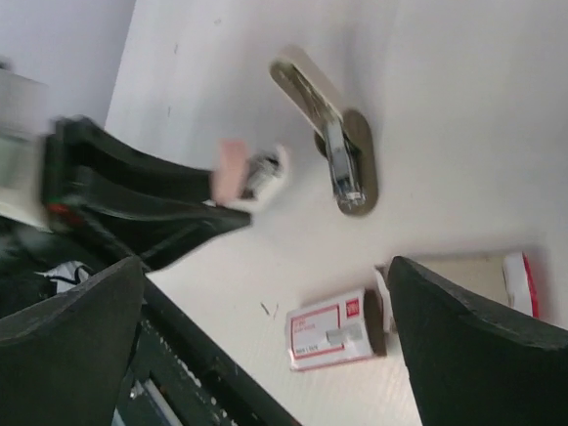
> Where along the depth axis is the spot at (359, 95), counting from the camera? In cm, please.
28.5 centimeters
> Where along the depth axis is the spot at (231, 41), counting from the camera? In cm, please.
43.1 centimeters
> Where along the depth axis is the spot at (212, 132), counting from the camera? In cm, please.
42.8 centimeters
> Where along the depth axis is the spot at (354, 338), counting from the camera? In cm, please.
23.5 centimeters
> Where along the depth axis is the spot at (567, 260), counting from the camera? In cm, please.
18.0 centimeters
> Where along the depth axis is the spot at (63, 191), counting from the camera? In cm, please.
21.6 centimeters
